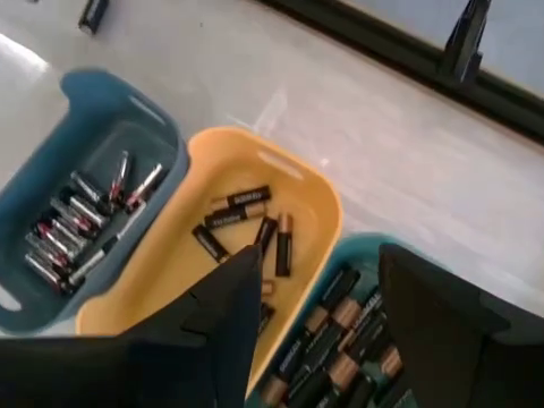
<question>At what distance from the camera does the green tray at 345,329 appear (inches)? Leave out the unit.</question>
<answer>9.0</answer>
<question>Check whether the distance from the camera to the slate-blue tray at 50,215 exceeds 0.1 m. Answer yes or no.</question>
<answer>yes</answer>
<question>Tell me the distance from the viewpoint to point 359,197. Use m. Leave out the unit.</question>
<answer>0.259</answer>
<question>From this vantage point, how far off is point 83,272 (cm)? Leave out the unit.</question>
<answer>26.3</answer>
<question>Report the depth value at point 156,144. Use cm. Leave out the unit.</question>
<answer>28.1</answer>
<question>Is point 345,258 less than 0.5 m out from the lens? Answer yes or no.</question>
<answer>yes</answer>
